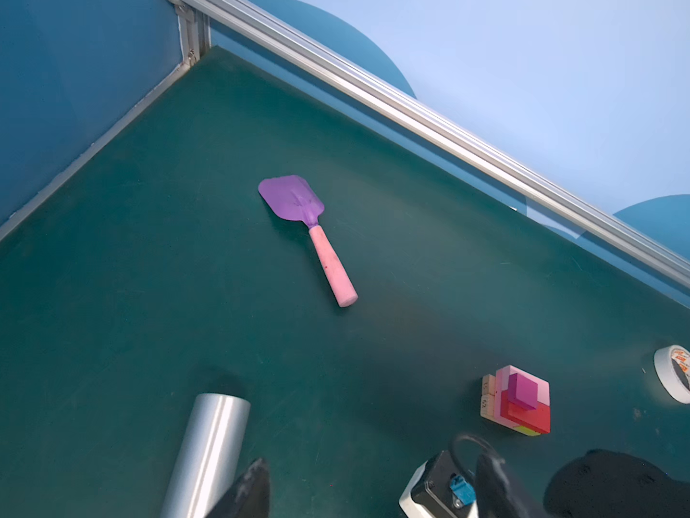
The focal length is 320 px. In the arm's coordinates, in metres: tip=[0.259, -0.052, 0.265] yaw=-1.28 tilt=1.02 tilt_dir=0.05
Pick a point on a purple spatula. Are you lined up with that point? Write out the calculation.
Purple spatula: pixel (295, 198)
Going straight down, the gripper lands at: (270, 471)
Offset right in the image ≈ -0.012 m, after correcting for the viewing angle (in raw pixels, the point is right of the landing spot)
Offset up in the image ≈ 0.285 m
Image right, in the arm's axes = (cos(yaw), sin(yaw)) = (cos(-1.28), sin(-1.28)) = (0.287, -0.958)
Image up, in the arm's axes = (-sin(yaw), cos(yaw)) = (0.958, 0.287)
Move = offset right × image right + offset up × image up = -0.012 × (0.287, -0.958) + 0.285 × (0.958, 0.287) = (0.270, 0.093) m
Target = tip + move = (0.259, -0.052) + (0.270, 0.093) = (0.529, 0.041) m
Distance to move = √(0.270² + 0.093²) = 0.286 m
Lined up (within 0.02 m)? 0.286 ≥ 0.02, so no
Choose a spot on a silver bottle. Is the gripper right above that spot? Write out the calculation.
Silver bottle: pixel (207, 463)
Going straight down, the gripper lands at: (270, 471)
Offset right in the image ≈ -0.053 m
Offset up in the image ≈ 0.005 m
Image right, in the arm's axes = (cos(yaw), sin(yaw)) = (cos(-1.28), sin(-1.28)) = (0.287, -0.958)
Image up, in the arm's axes = (-sin(yaw), cos(yaw)) = (0.958, 0.287)
Move = offset right × image right + offset up × image up = -0.053 × (0.287, -0.958) + 0.005 × (0.958, 0.287) = (-0.010, 0.052) m
Target = tip + move = (0.259, -0.052) + (-0.010, 0.052) = (0.249, 0.000) m
Distance to move = √((-0.010)² + 0.052²) = 0.053 m
Lined up (within 0.02 m)? 0.053 ≥ 0.02, so no
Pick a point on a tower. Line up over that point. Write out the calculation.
Tower: pixel (516, 403)
Going straight down, the gripper lands at: (270, 471)
Offset right in the image ≈ 0.257 m
Offset up in the image ≈ 0.061 m
Image right, in the arm's axes = (cos(yaw), sin(yaw)) = (cos(-1.28), sin(-1.28)) = (0.287, -0.958)
Image up, in the arm's axes = (-sin(yaw), cos(yaw)) = (0.958, 0.287)
Move = offset right × image right + offset up × image up = 0.257 × (0.287, -0.958) + 0.061 × (0.958, 0.287) = (0.132, -0.229) m
Target = tip + move = (0.259, -0.052) + (0.132, -0.229) = (0.391, -0.281) m
Distance to move = √(0.132² + (-0.229)²) = 0.264 m
Already lined up (within 0.02 m)? 0.264 ≥ 0.02, so no
